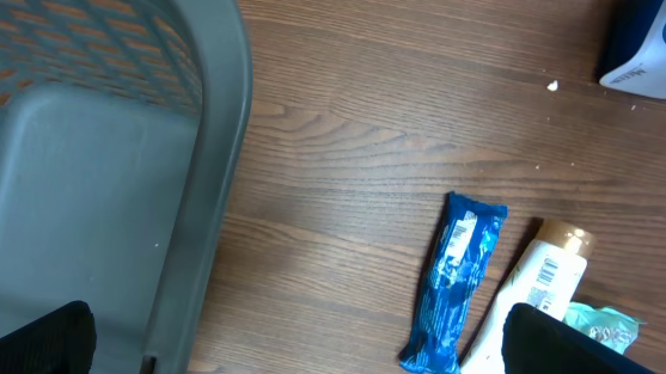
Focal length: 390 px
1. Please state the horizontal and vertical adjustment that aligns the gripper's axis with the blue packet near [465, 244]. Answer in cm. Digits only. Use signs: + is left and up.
(-17.0, -14.7)
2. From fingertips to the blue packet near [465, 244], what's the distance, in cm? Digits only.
33.5
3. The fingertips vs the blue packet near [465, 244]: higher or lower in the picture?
lower
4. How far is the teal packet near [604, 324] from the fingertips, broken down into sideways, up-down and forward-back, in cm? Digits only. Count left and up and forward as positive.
(-30.6, -21.5, +21.0)
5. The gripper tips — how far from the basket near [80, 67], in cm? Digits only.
32.0
